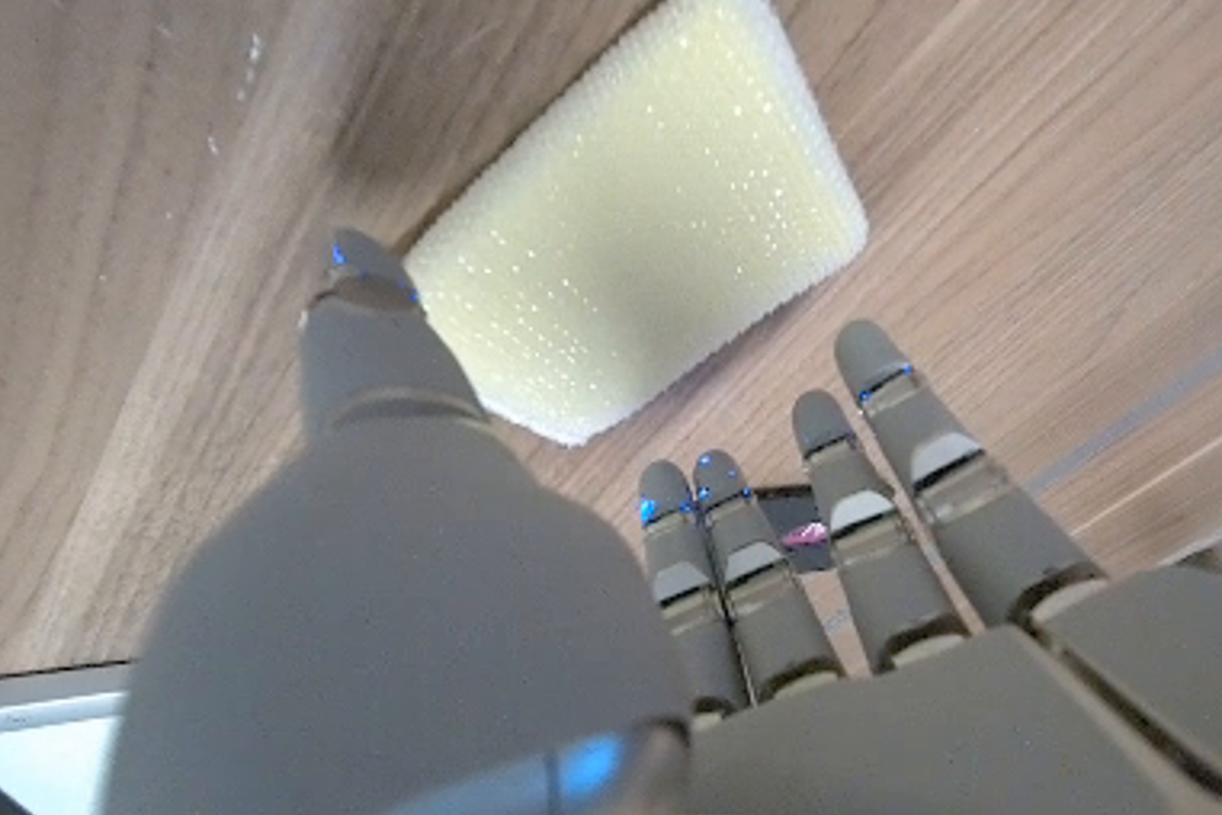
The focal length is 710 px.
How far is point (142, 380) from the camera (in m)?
0.167
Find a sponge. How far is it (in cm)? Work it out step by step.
Pixel: (665, 210)
Opposite edges: (557, 100), (726, 342)
Apparent size = √((726 - 557)² + (342 - 100)²) = 295 px
True size ≈ 6.6 cm
Distance = focal length × true size / apparent size = 710 × 6.6 / 295 = 15.9 cm
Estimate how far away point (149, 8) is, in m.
0.115
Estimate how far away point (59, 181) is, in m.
0.131
